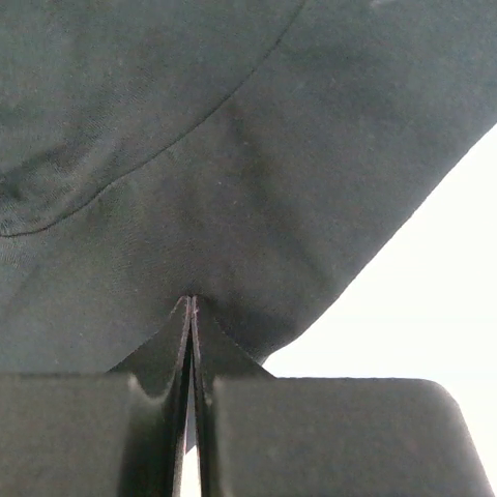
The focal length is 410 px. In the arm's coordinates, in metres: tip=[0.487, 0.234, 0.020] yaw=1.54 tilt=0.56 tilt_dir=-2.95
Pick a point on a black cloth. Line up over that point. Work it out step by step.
Black cloth: pixel (83, 163)
Going straight down, the gripper lands at: (191, 305)
Error right in the image ≈ -0.036 m
Error up in the image ≈ 0.051 m
Image right, in the arm's axes = (cos(yaw), sin(yaw)) = (cos(1.54), sin(1.54)) = (0.031, 1.000)
Image up, in the arm's axes = (-sin(yaw), cos(yaw)) = (-1.000, 0.031)
Move = error right × image right + error up × image up = -0.036 × (0.031, 1.000) + 0.051 × (-1.000, 0.031) = (-0.052, -0.034) m
Target = tip + move = (0.487, 0.234) + (-0.052, -0.034) = (0.435, 0.200) m
Distance to move = √((-0.052)² + (-0.034)²) = 0.062 m
Lined up already (within 0.02 m)? 0.062 ≥ 0.02, so no
